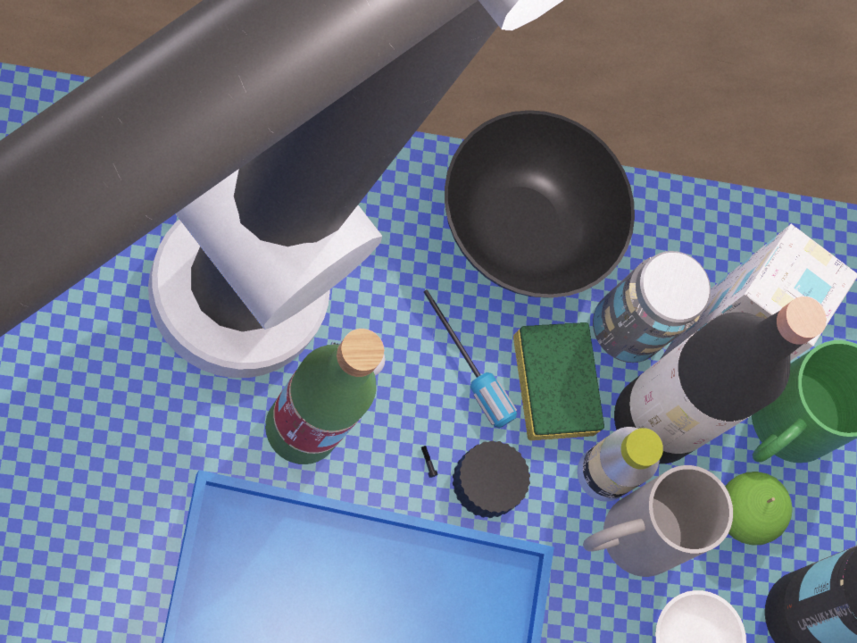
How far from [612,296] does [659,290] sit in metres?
0.067

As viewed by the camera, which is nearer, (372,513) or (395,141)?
(395,141)

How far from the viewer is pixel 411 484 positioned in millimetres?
1610

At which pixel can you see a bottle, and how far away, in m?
[619,463], 1.571 m

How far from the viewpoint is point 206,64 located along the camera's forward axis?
101.1 cm

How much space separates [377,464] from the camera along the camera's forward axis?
1608mm

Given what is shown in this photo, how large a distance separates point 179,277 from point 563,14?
488mm

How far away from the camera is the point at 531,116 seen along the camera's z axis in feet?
5.477

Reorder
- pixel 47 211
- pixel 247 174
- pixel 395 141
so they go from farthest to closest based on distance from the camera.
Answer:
pixel 247 174 > pixel 395 141 > pixel 47 211

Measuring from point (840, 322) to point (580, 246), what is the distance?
0.243m

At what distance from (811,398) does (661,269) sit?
0.718 feet

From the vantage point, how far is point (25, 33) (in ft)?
6.476

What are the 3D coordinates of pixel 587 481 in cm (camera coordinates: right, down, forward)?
(12.9, 12.9, 162.7)

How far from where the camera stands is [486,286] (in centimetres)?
167.4

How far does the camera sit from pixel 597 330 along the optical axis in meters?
1.671

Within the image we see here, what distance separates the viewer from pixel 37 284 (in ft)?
3.324

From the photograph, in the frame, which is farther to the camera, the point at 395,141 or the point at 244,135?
the point at 395,141

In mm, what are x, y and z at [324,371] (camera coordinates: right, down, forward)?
(-74, 36, 1434)

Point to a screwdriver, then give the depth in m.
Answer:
(483, 383), 1.626 m
